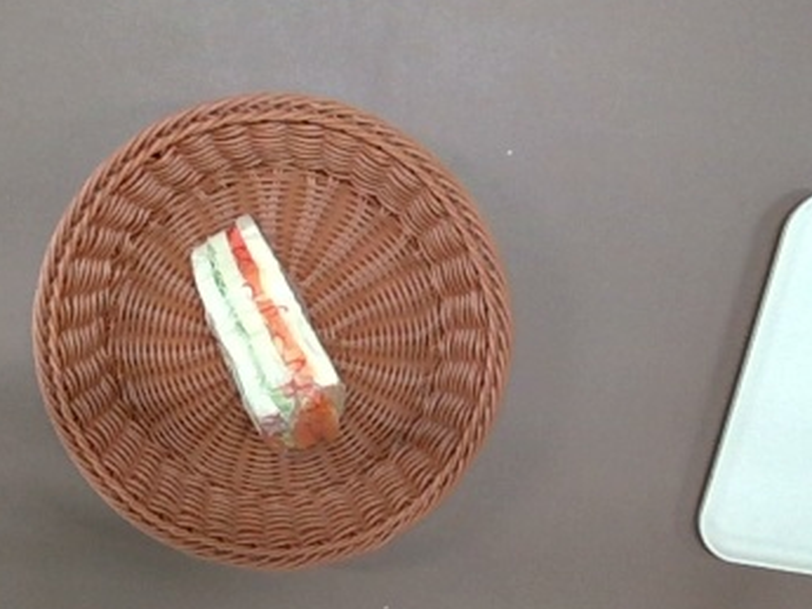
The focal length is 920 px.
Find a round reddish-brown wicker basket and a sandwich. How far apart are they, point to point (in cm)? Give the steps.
Round reddish-brown wicker basket: at (114, 351), depth ~ 60.2 cm
Sandwich: at (267, 332), depth ~ 51.7 cm
Offset in the image plane ~ 10.7 cm
Depth offset = 60.2 - 51.7 = 8.5 cm
Total distance = sqrt(offset in the image plane**2 + depth offset**2) = sqrt(10.7**2 + 8.5**2) = 13.7 cm
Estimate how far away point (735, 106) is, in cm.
58.5
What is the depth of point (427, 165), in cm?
54.0
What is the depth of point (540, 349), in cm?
62.3
